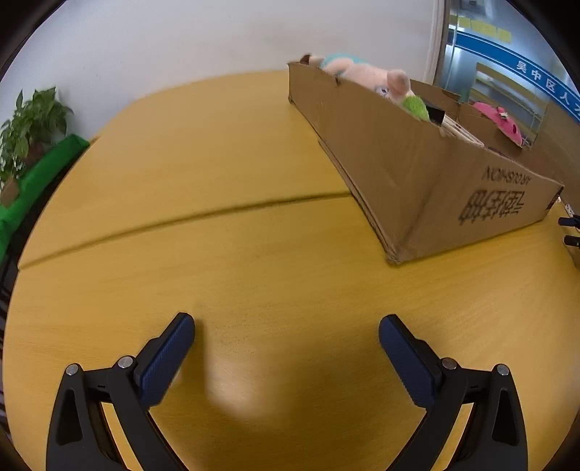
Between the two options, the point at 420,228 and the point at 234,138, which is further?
the point at 234,138

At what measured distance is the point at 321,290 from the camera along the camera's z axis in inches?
5.50

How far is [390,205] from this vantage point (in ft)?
0.45

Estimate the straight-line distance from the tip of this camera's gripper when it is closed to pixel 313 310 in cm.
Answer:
1.7

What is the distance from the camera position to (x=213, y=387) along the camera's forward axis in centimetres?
10.3

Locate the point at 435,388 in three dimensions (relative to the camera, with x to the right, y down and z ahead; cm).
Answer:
(5.2, 4.9, 5.3)

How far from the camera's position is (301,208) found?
0.602 feet

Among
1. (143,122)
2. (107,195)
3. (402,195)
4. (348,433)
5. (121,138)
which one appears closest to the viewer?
(348,433)

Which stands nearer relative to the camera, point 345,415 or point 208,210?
point 345,415

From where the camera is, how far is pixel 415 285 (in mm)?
140

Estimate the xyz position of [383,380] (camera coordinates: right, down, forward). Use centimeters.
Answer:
(5.6, 7.6, 10.4)

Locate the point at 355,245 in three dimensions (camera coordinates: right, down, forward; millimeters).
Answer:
(51, -3, 161)

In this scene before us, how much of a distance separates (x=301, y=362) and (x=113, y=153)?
44.8 centimetres

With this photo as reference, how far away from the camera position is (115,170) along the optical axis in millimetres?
249

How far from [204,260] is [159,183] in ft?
0.44

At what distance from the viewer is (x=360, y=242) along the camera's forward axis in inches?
6.41

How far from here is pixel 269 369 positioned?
0.364ft

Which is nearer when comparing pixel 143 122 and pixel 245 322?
pixel 245 322

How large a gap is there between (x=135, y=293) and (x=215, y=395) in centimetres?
9.5

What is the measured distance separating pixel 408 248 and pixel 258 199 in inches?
5.09

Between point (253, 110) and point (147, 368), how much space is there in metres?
0.41

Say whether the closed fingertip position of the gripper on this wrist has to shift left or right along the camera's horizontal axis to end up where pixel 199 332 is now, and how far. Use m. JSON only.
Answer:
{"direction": "left", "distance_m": 0.054}

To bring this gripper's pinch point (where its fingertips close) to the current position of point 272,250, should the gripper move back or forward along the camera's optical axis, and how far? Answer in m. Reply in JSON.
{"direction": "forward", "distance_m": 0.028}

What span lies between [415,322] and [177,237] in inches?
7.39

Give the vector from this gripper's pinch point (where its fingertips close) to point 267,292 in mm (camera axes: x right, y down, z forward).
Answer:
(-12, -8, 8)

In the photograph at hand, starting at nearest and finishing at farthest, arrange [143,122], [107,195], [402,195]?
[402,195]
[107,195]
[143,122]

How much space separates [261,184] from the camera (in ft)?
0.67
